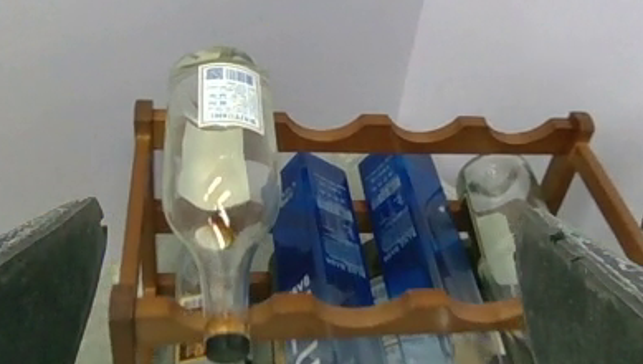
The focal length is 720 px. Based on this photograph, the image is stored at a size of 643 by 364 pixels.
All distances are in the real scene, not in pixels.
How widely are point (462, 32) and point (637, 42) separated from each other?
23.9 centimetres

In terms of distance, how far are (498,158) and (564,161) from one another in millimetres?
67

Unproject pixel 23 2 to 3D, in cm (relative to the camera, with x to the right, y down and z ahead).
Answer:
(-24.7, -14.9, 58.9)

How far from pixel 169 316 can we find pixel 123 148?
327mm

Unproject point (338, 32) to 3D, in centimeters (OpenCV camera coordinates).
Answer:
(2.1, -18.6, 87.8)

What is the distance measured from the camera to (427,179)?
71.7 cm

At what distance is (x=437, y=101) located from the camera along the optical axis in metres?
1.012

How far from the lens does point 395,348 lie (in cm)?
60.2

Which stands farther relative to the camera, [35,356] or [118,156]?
[118,156]

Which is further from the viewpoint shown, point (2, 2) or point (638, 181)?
point (638, 181)

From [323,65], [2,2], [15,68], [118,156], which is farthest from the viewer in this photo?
[323,65]

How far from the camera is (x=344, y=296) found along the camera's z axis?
587 millimetres

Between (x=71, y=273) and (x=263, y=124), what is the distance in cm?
42.8

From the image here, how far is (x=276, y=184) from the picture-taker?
560 mm

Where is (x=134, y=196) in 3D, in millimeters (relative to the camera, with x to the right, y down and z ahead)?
(-147, 10, 569)

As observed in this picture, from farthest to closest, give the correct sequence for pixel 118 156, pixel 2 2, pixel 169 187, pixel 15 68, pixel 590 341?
1. pixel 118 156
2. pixel 15 68
3. pixel 2 2
4. pixel 169 187
5. pixel 590 341

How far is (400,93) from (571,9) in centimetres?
31.5

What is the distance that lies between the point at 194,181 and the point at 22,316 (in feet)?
1.370

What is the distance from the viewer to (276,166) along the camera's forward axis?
564 millimetres

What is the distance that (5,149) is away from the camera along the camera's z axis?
66.0 centimetres

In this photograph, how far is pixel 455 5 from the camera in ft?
3.015

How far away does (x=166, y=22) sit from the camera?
0.696 m

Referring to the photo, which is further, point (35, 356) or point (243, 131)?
point (243, 131)
